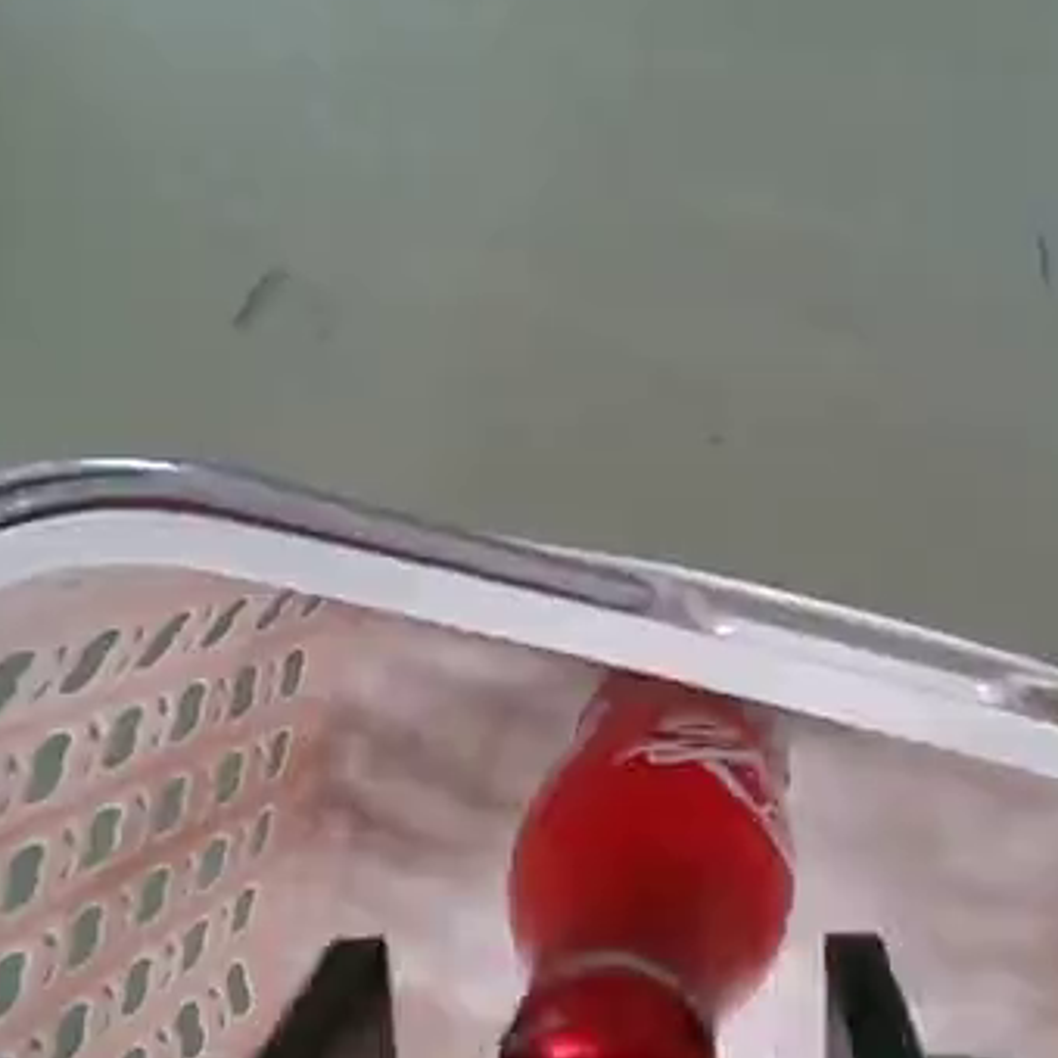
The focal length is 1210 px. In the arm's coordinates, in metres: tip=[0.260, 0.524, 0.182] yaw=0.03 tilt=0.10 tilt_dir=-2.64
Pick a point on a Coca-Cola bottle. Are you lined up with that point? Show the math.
Coca-Cola bottle: at (633, 922)
Going straight down, the gripper lands at: (623, 951)
Error right in the picture ≈ -0.001 m
Error up in the picture ≈ -0.004 m
Picture right, in the arm's axes = (cos(yaw), sin(yaw)) = (cos(0.03), sin(0.03)) = (1.000, 0.030)
Picture up, in the arm's axes = (-sin(yaw), cos(yaw)) = (-0.030, 1.000)
Move = error right × picture right + error up × picture up = -0.001 × (1.000, 0.030) + (-0.004) × (-0.030, 1.000) = (-0.001, -0.004) m
New position = tip + move = (0.260, 0.524) + (-0.001, -0.004) = (0.259, 0.520) m
Distance to move = √((-0.001)² + (-0.004)²) = 0.004 m
Lined up (within 0.02 m)? 0.004 < 0.02, so yes
